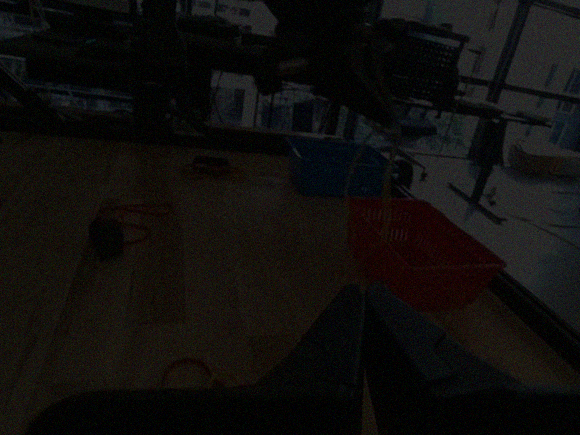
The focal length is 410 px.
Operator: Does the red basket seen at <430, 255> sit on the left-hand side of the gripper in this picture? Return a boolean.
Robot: false
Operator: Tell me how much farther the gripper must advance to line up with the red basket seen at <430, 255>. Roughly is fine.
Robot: about 14 inches
